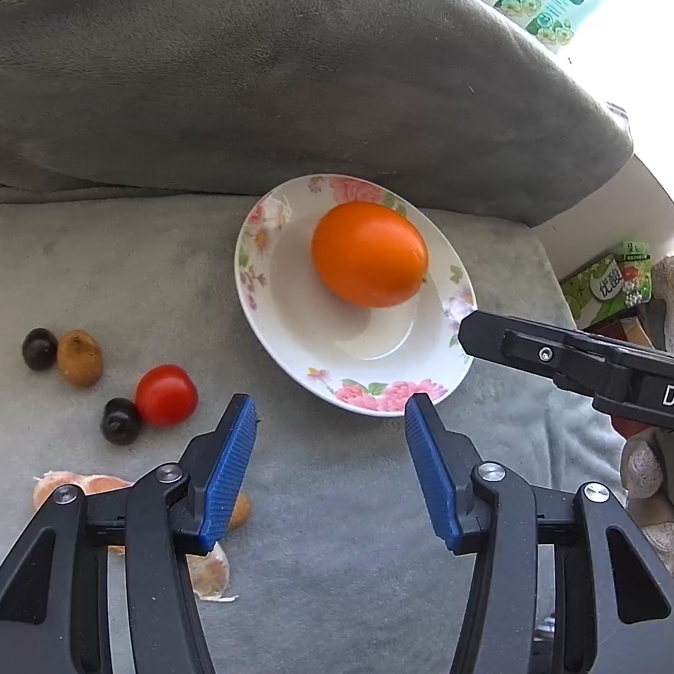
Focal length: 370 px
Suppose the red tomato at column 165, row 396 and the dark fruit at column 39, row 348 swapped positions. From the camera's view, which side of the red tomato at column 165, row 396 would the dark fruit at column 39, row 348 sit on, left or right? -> Right.
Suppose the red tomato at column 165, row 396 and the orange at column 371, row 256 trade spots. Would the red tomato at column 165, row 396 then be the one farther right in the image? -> Yes.
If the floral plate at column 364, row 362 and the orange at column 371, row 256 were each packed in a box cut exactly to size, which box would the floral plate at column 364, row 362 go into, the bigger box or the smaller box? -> The bigger box.
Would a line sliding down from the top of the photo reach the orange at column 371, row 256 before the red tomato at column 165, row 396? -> Yes.
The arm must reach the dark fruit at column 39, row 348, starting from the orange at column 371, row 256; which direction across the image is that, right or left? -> Left.
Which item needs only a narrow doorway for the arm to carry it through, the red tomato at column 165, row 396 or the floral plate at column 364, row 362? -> The red tomato.
